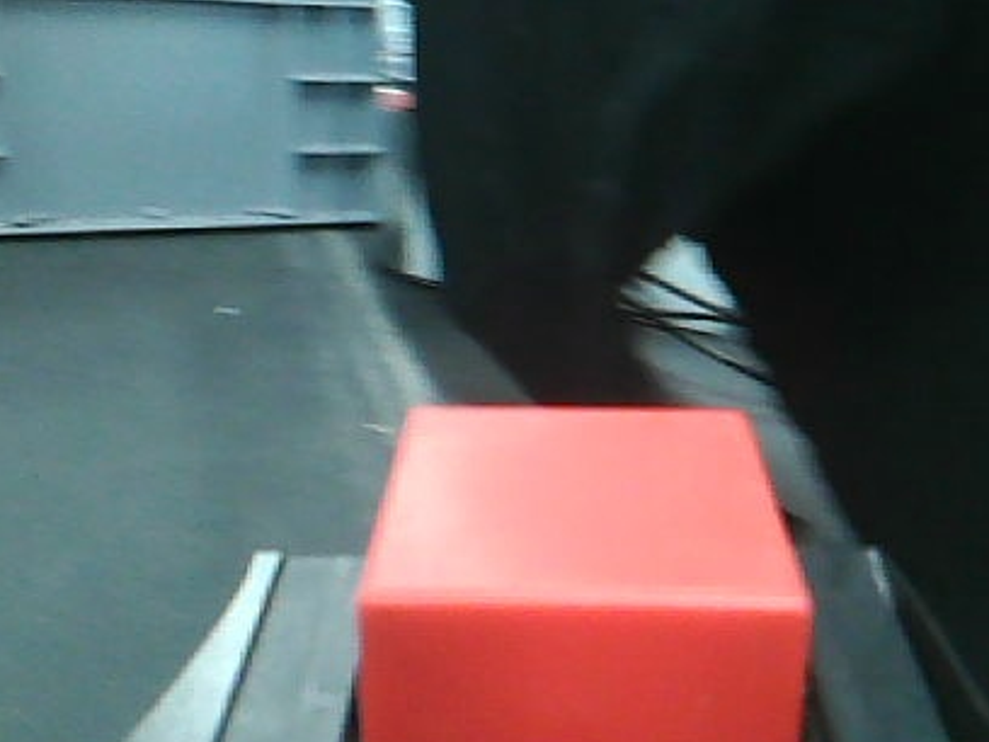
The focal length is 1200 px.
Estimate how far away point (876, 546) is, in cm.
55.1
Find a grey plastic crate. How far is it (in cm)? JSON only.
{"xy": [69, 90], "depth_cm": 89.2}
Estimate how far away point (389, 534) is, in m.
0.089
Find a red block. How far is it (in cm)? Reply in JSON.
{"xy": [587, 600], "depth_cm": 8.1}
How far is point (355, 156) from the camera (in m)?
0.965
